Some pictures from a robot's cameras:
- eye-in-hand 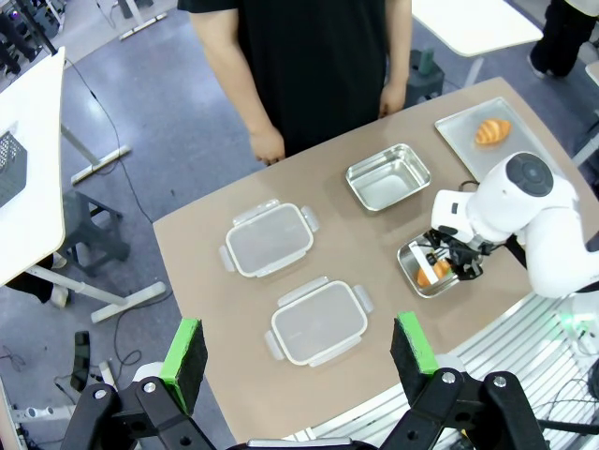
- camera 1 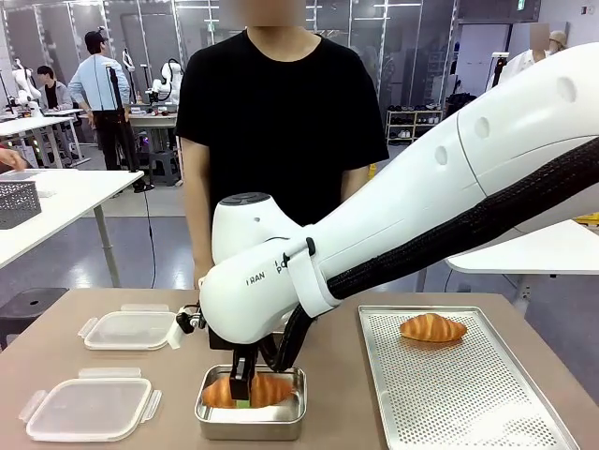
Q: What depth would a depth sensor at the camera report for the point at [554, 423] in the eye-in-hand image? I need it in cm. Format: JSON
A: {"value_cm": 55.6}
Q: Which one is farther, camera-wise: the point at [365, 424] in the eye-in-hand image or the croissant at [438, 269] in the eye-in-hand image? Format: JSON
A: {"value": "point at [365, 424] in the eye-in-hand image"}
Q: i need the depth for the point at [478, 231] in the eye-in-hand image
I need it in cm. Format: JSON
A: {"value_cm": 46.0}
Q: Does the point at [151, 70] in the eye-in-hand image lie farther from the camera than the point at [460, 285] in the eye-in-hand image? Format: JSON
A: {"value": true}
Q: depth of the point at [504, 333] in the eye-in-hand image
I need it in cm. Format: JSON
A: {"value_cm": 78.3}
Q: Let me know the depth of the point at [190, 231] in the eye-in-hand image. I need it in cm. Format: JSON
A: {"value_cm": 80.5}
